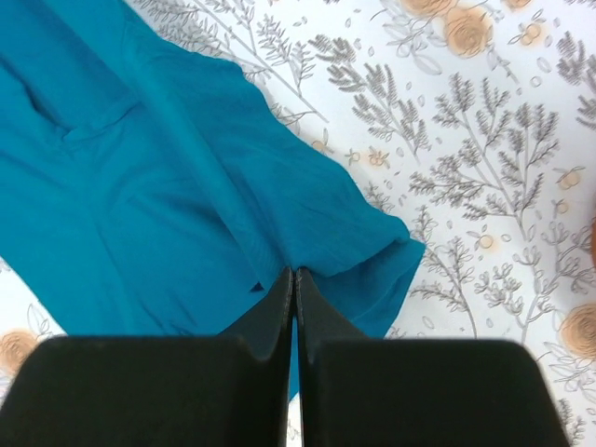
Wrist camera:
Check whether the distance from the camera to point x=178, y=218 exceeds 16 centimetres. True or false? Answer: true
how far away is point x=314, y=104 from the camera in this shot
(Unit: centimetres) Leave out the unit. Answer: 25.4
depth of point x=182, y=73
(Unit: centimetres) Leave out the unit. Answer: 23.3
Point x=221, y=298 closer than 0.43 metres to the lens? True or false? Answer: true
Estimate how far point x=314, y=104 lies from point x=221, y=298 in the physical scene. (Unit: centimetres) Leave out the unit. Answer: 15.3
